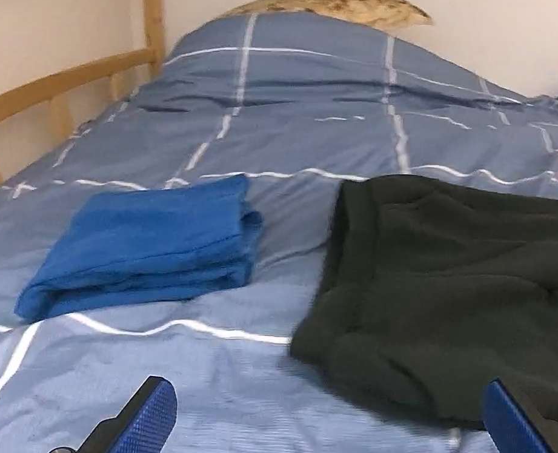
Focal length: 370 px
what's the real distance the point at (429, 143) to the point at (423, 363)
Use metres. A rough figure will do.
0.45 metres.

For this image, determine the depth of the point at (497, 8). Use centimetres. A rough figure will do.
96 centimetres.

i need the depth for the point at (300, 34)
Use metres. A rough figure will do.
0.79 metres.

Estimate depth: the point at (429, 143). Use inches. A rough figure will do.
22 inches.

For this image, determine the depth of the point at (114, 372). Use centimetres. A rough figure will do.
24 centimetres.

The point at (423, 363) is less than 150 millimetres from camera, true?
Nope.

